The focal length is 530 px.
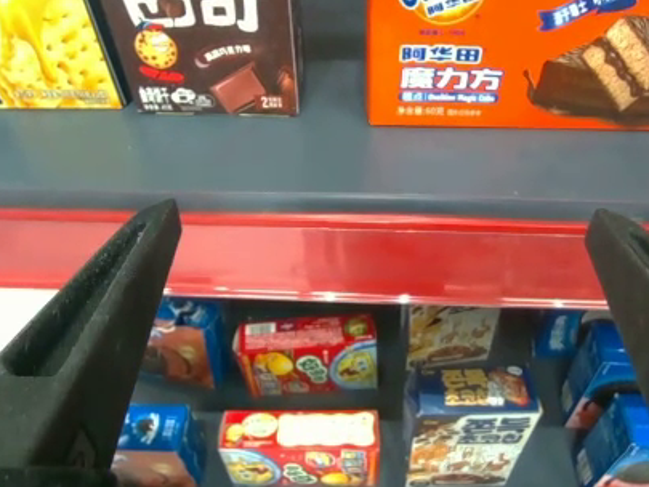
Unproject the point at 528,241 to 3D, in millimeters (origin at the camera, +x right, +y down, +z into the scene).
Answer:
(85, -1, 217)

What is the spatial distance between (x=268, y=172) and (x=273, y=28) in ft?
0.212

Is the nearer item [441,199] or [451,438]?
[441,199]

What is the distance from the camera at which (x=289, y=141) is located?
259 mm

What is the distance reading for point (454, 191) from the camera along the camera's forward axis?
0.228m

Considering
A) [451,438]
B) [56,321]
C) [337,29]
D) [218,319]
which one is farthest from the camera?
[218,319]

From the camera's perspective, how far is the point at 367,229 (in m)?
0.222

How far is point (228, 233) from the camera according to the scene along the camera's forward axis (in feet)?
0.756

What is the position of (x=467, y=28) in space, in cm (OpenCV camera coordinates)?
(5.9, -8.9, 21.7)

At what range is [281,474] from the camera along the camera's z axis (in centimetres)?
50.0

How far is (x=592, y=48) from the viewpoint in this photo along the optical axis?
21.7 cm

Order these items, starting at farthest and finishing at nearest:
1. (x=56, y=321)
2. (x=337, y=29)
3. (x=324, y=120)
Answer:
(x=337, y=29) → (x=324, y=120) → (x=56, y=321)

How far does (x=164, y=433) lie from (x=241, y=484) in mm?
95

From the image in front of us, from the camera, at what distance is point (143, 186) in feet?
0.799

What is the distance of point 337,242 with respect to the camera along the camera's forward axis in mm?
226

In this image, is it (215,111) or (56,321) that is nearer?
(56,321)

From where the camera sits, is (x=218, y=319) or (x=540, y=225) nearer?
(x=540, y=225)

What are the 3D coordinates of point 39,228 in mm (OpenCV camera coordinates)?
(-129, -7, 240)

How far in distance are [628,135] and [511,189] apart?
71 millimetres

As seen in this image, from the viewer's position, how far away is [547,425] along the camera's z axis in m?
0.541

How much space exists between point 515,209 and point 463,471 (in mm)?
351

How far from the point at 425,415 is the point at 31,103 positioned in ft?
1.155

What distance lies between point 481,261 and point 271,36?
13.9cm
